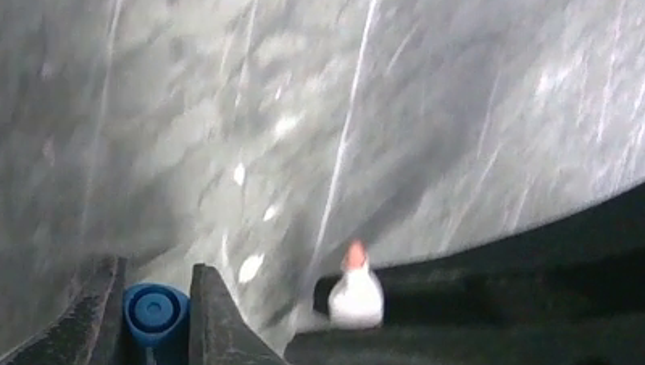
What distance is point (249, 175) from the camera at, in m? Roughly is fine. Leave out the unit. 0.17
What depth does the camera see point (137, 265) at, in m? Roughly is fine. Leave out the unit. 0.15
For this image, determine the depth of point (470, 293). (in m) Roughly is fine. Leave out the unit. 0.17
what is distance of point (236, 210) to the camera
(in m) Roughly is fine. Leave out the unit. 0.17
